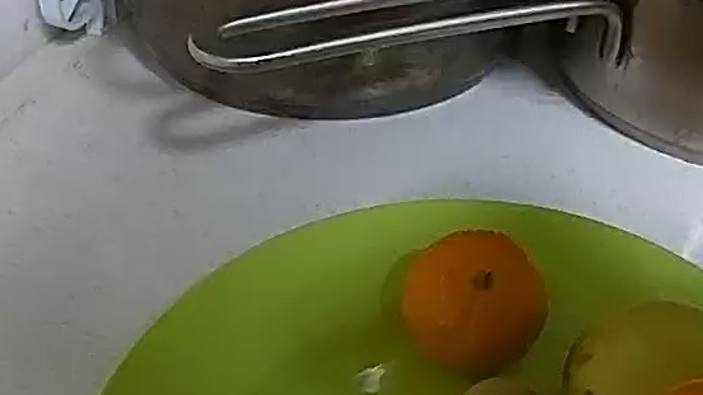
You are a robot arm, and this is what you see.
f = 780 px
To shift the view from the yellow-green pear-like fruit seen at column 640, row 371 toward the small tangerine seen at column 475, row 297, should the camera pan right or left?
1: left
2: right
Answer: 1
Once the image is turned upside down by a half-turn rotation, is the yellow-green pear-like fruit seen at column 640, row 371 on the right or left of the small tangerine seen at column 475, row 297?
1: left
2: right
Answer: 1
